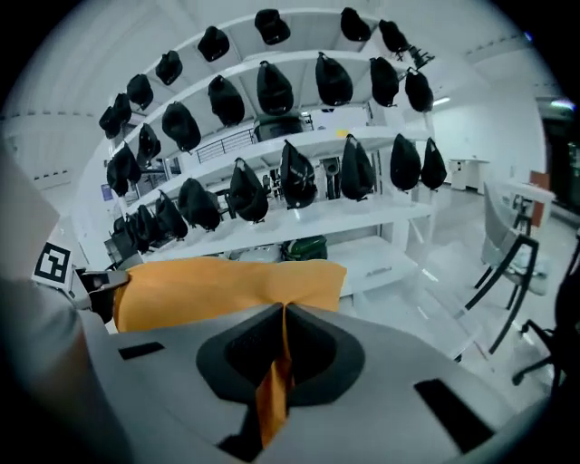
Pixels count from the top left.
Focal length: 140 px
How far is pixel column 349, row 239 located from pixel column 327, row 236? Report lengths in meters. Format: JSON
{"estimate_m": 0.232}

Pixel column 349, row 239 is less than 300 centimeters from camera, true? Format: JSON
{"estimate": true}

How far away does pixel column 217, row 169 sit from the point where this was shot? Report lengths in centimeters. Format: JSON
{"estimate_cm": 51.6}

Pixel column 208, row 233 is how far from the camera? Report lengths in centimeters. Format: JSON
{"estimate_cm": 87.5}

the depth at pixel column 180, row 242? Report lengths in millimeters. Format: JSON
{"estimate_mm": 825}

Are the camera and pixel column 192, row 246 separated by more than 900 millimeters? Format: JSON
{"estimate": false}

